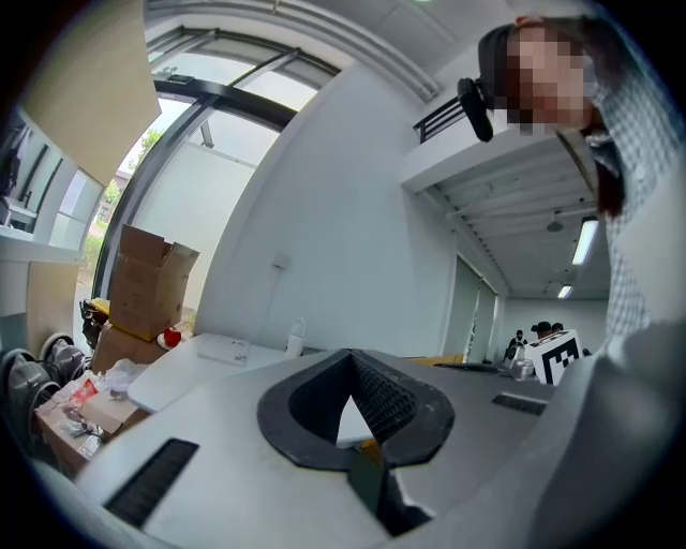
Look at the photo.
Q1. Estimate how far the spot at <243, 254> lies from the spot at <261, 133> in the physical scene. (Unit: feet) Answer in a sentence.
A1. A string stretched from the spot at <261, 133> to the spot at <243, 254> would measure 4 feet.

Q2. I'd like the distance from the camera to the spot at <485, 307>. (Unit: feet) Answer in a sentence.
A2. The spot at <485, 307> lies at roughly 10 feet from the camera.

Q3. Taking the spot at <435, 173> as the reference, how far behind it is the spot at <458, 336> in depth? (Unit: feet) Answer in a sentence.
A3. Relative to the camera, the spot at <458, 336> is deeper than the spot at <435, 173> by 4 feet.

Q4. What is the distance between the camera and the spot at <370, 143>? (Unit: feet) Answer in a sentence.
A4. By my estimate, the spot at <370, 143> is 4 feet from the camera.

